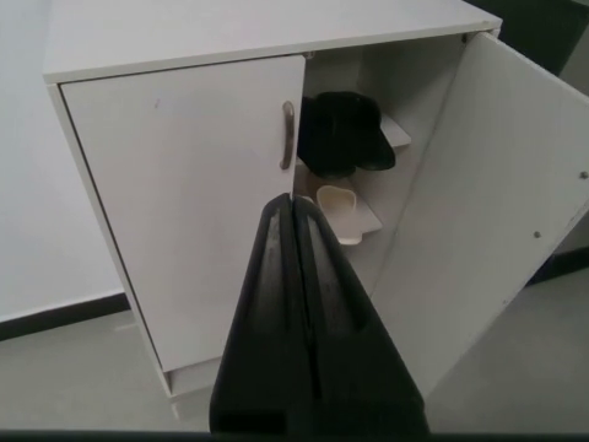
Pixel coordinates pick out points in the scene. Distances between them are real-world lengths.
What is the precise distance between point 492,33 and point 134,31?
41.4 centimetres

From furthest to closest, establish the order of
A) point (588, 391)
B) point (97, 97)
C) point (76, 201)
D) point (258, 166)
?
1. point (588, 391)
2. point (76, 201)
3. point (258, 166)
4. point (97, 97)

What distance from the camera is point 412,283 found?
78.9 cm

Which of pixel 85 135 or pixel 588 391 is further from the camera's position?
pixel 588 391

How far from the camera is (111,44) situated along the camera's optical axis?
1.186ft

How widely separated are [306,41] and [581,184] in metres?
0.330

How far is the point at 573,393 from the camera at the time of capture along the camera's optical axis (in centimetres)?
102.8

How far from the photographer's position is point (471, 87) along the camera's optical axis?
1.799ft

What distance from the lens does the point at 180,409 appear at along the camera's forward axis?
881 mm

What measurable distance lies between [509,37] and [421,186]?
264 millimetres

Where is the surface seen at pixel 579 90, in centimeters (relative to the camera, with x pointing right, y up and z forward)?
(43.5, 20.0, 66.1)

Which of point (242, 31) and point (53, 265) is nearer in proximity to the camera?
point (242, 31)

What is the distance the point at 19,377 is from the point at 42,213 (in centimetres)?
43.2

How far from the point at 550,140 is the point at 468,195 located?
144 millimetres

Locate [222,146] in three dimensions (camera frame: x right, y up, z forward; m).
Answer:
(-0.082, 0.084, 0.454)

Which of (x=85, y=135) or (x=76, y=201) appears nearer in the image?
(x=85, y=135)

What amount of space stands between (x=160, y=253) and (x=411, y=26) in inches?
16.10

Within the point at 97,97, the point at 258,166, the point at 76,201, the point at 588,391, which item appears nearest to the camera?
the point at 97,97

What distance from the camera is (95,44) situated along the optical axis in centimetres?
35.9

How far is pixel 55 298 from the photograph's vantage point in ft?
2.992

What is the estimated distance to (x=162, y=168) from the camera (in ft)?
1.447

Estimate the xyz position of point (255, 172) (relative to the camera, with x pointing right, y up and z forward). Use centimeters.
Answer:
(-4.9, 6.0, 50.1)

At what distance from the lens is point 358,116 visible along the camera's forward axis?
68.0cm
